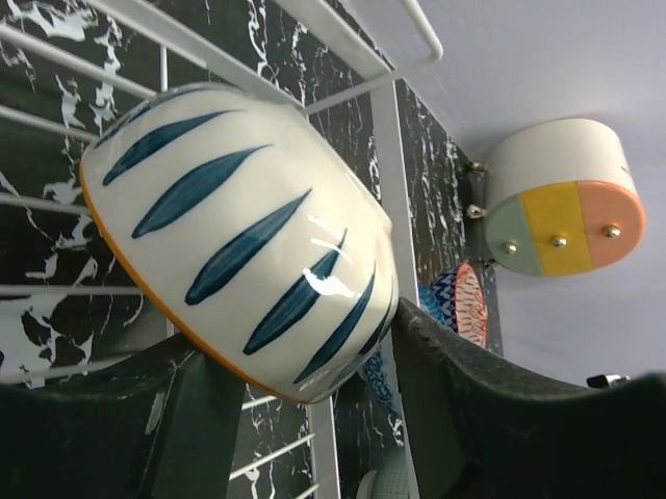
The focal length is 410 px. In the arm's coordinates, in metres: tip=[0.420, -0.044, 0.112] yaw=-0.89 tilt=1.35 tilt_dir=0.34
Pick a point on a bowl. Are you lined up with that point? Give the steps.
Bowl: at (246, 229)
Going straight down, the gripper lands at: (156, 321)
Error right in the picture ≈ -0.062 m (measured in the arm's xy plane; from this camera angle, the point appears right of the landing spot)
Error up in the picture ≈ 0.005 m
Picture right, in the arm's axes = (cos(yaw), sin(yaw)) = (cos(-0.89), sin(-0.89)) = (0.629, -0.777)
Picture up, in the arm's axes = (-sin(yaw), cos(yaw)) = (0.777, 0.629)
Move = error right × picture right + error up × picture up = -0.062 × (0.629, -0.777) + 0.005 × (0.777, 0.629) = (-0.035, 0.051) m
Goal = tip + move = (0.420, -0.044) + (-0.035, 0.051) = (0.385, 0.007) m
Length of the move = √((-0.035)² + 0.051²) = 0.062 m
Lined up (within 0.02 m)? 0.062 ≥ 0.02, so no
